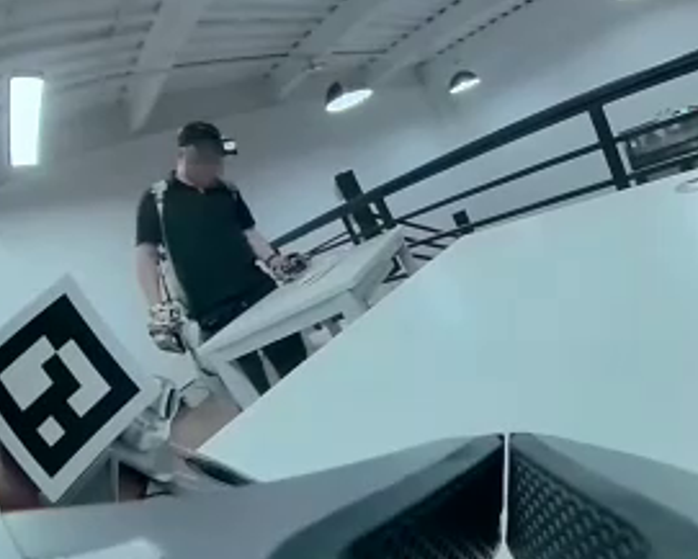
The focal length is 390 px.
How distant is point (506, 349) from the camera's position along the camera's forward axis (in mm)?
320

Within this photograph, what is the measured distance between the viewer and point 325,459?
0.328m

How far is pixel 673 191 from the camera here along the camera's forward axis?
0.395 metres

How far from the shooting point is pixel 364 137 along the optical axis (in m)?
5.467

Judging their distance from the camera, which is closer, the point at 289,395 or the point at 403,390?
the point at 403,390

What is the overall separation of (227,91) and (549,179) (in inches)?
175.61

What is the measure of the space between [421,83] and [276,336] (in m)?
5.672

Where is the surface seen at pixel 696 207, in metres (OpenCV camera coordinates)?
(0.389, -0.081, 0.319)

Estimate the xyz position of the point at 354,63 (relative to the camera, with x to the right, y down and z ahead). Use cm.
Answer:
(-10.1, -299.6, 520.3)

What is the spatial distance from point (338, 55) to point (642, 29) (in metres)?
4.182

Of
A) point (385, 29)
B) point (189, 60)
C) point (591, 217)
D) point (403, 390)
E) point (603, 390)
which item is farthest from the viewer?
point (385, 29)

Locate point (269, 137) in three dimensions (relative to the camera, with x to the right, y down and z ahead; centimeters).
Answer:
(-102.1, -165.5, 478.2)

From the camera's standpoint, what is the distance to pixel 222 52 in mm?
3783

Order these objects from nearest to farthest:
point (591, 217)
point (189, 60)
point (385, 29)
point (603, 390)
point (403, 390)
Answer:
1. point (603, 390)
2. point (403, 390)
3. point (591, 217)
4. point (189, 60)
5. point (385, 29)

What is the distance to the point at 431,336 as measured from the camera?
0.439 metres

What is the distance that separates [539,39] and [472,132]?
1785mm

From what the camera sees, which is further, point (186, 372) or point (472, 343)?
point (186, 372)

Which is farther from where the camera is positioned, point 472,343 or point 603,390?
point 472,343

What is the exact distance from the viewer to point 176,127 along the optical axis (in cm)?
415.9

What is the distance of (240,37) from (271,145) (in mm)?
1384

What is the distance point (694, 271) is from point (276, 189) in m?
4.864

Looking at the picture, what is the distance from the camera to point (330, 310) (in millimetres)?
1117

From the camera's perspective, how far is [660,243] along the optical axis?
30.7 cm
